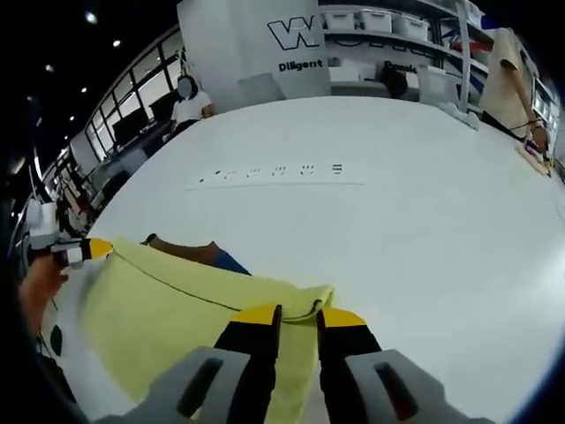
Comparing point (373,102) and point (434,173), the smaller distance from the camera belongs to point (434,173).
The photo places point (134,210) at a depth of 293 millimeters.
Straight-line distance, point (318,252) to point (434,173): 222 millimeters.
Point (310,211) is at a depth of 203 millimeters.
A string stretched from point (310,211) to point (353,125) would measure 283 millimeters.
In this image, the depth of point (246,263) is roughly 170 millimeters.
